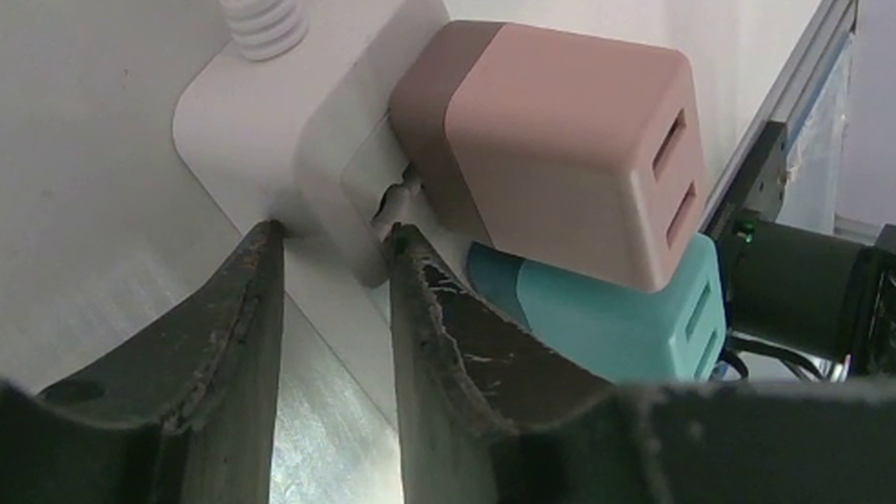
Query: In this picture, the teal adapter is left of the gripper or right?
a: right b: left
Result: a: right
